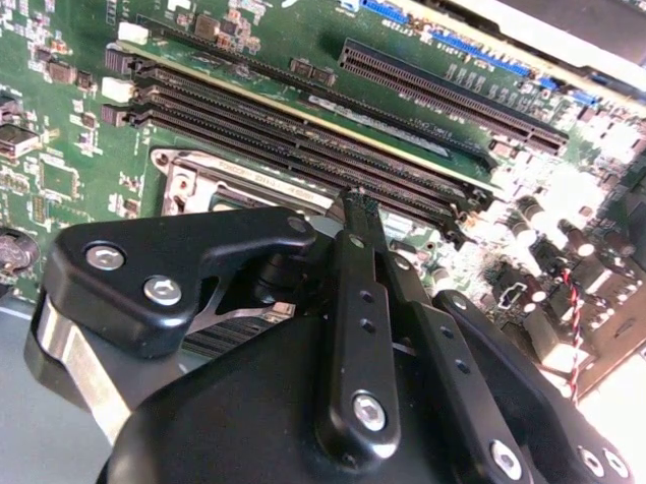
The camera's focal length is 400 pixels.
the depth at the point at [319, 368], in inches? Around 3.0 in.
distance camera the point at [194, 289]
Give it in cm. Around 7.7 cm.
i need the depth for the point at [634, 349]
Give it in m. Around 0.163 m.
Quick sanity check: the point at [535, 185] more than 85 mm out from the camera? Yes.
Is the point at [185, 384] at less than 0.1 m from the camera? Yes.
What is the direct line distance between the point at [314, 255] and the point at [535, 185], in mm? Around 108 mm.
